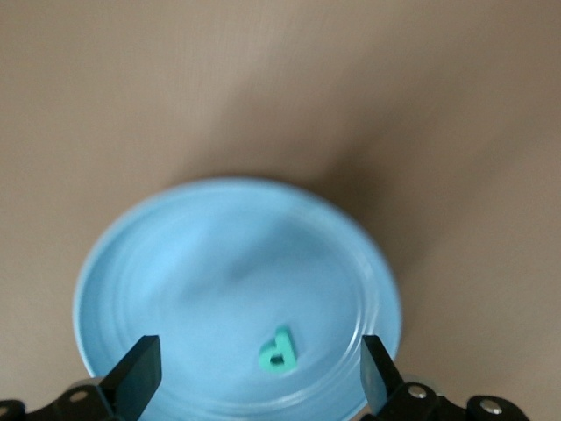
Between the blue plate at <218, 263> and the spot at <171, 28>, what's the distance?
(A) 26.5 cm
(B) 18.9 cm
(C) 13.5 cm
C
How far into the scene is the spot at <281, 408>, counting from the camera?
(A) 39.6 cm
(B) 24.4 cm
B
which one closer to camera, the spot at <171, 28> or the blue plate at <218, 263>?
(A) the blue plate at <218, 263>
(B) the spot at <171, 28>
B
Is the spot at <327, 305> less than 15 cm from the camera?
(A) No
(B) Yes
A
Depth reading at the spot at <247, 138>?
(A) 33.4 cm
(B) 19.5 cm
B
Compute the depth of the spot at <148, 33> in camera coordinates.
(A) 17.8 cm
(B) 9.8 cm
A
How far into the scene is the spot at <340, 112>, counting from the camera?
(A) 12.1 cm
(B) 30.4 cm
(C) 48.2 cm
(D) 19.2 cm
D
does the camera sit more than 33 cm from the spot at <518, 123>
(A) Yes
(B) No
B
